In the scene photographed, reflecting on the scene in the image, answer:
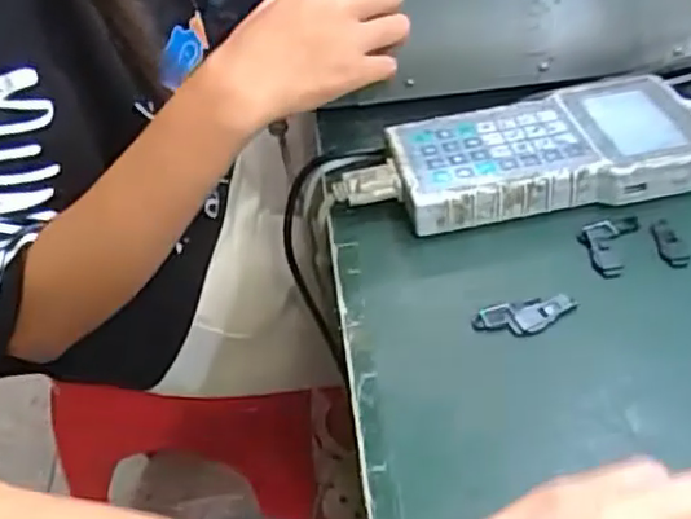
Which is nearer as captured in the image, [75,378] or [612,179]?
[612,179]

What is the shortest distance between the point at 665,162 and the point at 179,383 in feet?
1.585

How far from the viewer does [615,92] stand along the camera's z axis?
0.558 m

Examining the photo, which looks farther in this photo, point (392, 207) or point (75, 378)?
point (75, 378)

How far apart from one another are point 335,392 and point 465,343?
1.322 feet

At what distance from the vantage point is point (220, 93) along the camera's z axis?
500mm

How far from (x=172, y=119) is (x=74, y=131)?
14.8 cm

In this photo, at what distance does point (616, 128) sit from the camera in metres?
0.533

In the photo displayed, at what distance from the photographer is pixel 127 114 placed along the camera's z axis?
0.620 meters

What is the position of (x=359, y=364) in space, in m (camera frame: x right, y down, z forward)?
(0.007, 0.056, 0.440)

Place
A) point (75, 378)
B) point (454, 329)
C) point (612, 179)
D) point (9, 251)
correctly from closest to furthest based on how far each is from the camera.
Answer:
1. point (454, 329)
2. point (612, 179)
3. point (9, 251)
4. point (75, 378)

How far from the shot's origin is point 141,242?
0.552 m

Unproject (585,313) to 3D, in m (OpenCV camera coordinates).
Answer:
(0.132, 0.030, 0.445)

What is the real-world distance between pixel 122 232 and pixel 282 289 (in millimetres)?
232

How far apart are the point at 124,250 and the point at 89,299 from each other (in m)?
0.048

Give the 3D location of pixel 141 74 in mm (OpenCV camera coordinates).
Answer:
(-160, -145, 644)

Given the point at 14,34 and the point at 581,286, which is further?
the point at 14,34

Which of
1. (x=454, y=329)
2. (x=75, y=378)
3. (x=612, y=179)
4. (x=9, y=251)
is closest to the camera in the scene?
(x=454, y=329)

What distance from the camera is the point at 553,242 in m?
0.498

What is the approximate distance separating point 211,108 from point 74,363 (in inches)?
14.28

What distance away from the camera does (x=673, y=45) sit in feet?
1.933

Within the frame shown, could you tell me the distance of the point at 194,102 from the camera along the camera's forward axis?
497mm

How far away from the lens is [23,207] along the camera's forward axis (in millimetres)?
557
